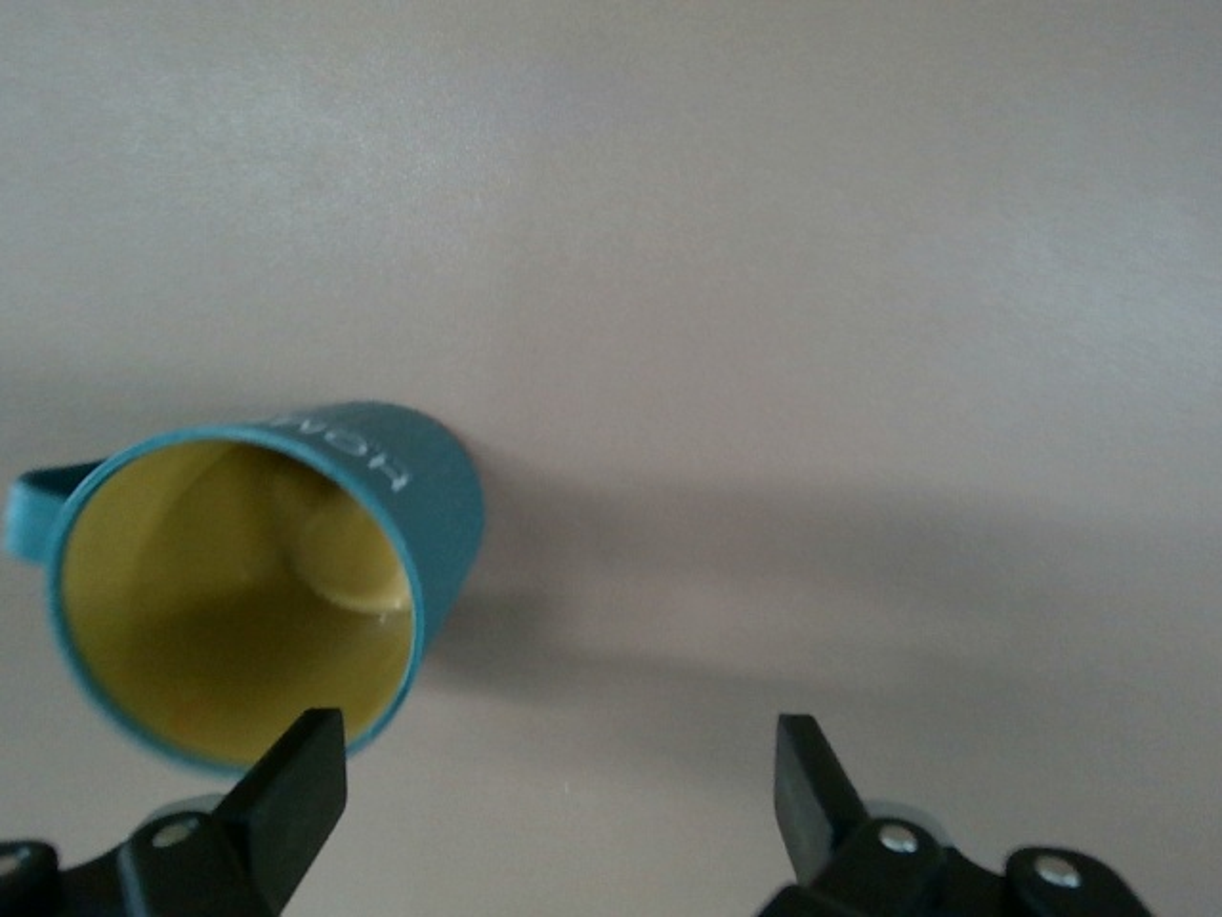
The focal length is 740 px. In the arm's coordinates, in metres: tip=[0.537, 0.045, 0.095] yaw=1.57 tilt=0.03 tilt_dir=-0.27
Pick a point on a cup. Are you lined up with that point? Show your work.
Cup: at (249, 574)
Spot straight below the gripper: (584, 591)
Offset right in the image ≈ -0.109 m
Offset up in the image ≈ 0.012 m
Image right, in the arm's axes = (cos(yaw), sin(yaw)) = (cos(1.57), sin(1.57)) = (0.001, 1.000)
Image up, in the arm's axes = (-sin(yaw), cos(yaw)) = (-1.000, 0.001)
Move = offset right × image right + offset up × image up = -0.109 × (0.001, 1.000) + 0.012 × (-1.000, 0.001) = (-0.012, -0.109) m
Target = tip + move = (0.537, 0.045) + (-0.012, -0.109) = (0.525, -0.064) m
Length of the move = √((-0.012)² + (-0.109)²) = 0.110 m
Lined up (within 0.02 m)? 0.110 ≥ 0.02, so no
